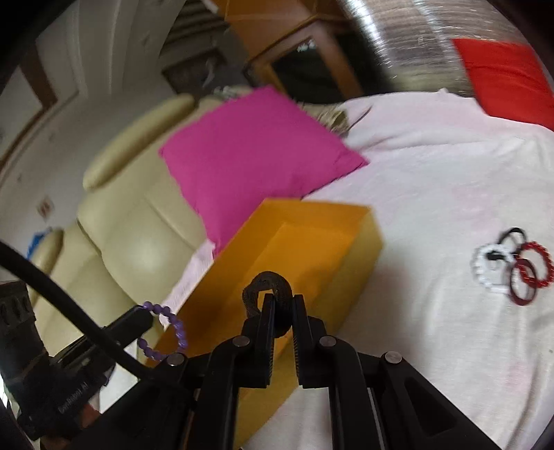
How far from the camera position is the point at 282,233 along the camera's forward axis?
35.2cm

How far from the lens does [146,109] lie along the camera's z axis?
9.181 feet

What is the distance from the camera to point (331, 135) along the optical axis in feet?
1.353

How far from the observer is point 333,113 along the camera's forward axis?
42.8cm

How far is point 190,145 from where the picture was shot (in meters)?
0.414

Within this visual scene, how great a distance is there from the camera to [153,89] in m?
2.750

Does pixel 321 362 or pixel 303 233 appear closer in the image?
pixel 321 362

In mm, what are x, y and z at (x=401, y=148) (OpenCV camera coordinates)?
(263, -208, 376)

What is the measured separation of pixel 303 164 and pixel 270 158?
0.064 metres

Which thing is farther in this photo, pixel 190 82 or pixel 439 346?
pixel 190 82

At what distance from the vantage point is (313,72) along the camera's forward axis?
2.109 feet

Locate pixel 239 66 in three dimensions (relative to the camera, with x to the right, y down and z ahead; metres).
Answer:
(-0.843, -3.660, 3.210)

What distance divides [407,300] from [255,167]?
33.6 centimetres

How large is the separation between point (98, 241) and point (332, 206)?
688 millimetres

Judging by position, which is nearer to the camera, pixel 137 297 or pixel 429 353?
pixel 429 353

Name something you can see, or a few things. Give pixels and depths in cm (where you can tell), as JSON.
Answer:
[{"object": "white-sheeted bed", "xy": [432, 179], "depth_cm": 26.0}, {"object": "black ring", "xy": [267, 284]}]

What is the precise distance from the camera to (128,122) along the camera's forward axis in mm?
2636

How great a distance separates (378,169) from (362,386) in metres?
0.397
